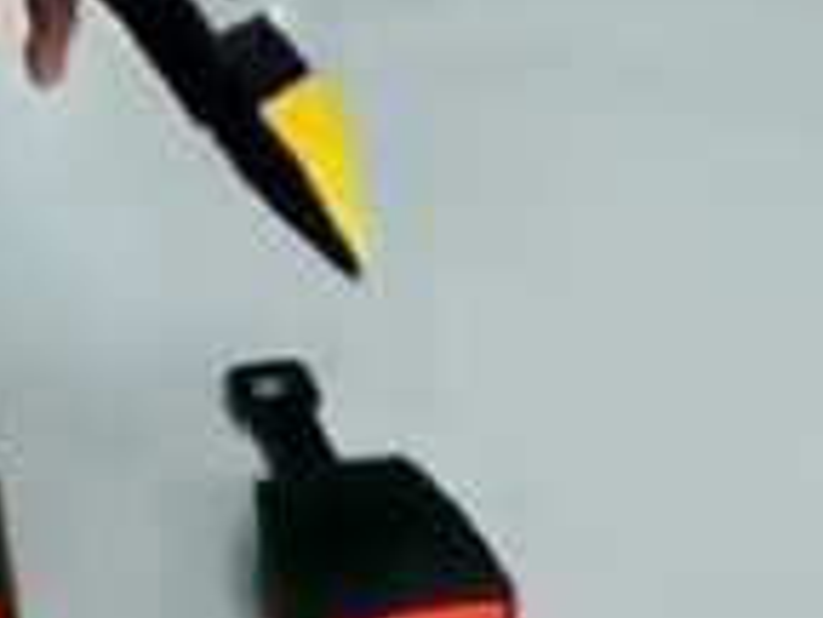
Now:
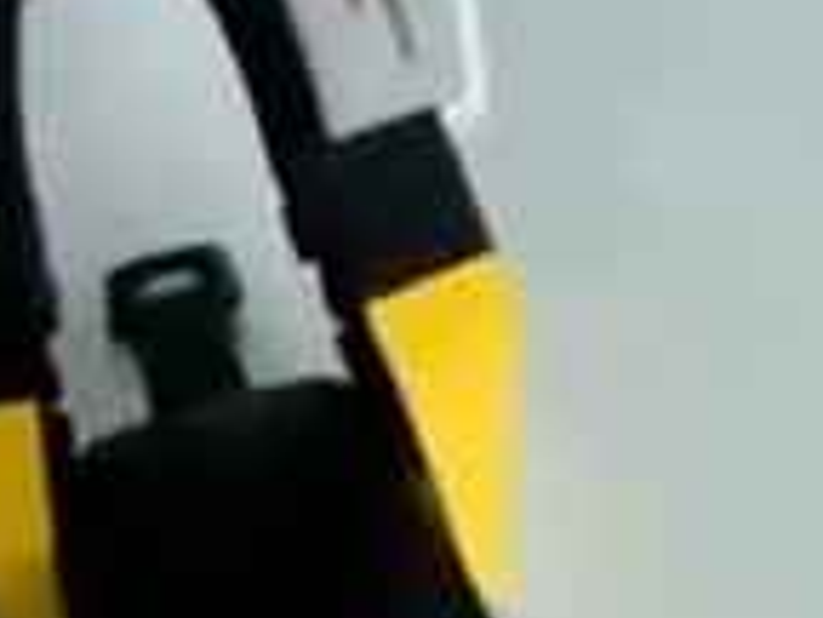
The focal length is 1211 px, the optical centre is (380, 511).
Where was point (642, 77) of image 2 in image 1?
[552, 253]
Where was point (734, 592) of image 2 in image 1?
[614, 576]
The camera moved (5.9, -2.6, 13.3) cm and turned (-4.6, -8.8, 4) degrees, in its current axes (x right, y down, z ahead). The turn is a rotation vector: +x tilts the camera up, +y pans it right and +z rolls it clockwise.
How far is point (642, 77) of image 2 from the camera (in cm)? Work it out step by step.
Match in image 1: (552, 253)
Lens distortion: too large to triangulate
Depth by eye: about 32.4 cm
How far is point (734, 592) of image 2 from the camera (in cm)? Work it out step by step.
Match in image 1: (614, 576)
Lens distortion: too large to triangulate
Depth by eye: about 17.8 cm
